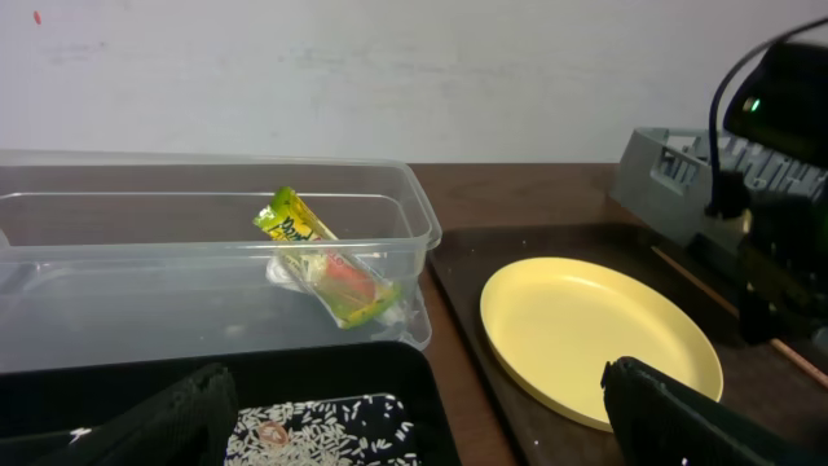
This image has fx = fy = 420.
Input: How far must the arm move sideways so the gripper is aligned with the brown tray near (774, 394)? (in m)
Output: right: 0.275
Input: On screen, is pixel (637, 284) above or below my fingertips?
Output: above
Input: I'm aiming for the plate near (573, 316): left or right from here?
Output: right
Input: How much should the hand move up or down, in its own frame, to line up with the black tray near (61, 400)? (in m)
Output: down: 0.111
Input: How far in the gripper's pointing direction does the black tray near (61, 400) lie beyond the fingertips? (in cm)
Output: 9.4
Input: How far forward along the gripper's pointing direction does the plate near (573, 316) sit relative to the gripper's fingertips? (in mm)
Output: 229
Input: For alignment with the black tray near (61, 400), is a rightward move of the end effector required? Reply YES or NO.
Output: NO
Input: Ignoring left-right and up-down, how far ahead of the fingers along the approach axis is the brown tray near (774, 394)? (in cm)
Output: 16.3
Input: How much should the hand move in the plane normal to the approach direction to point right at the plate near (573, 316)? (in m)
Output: right: 0.138 and down: 0.155
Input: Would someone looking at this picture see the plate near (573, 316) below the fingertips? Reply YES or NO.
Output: NO
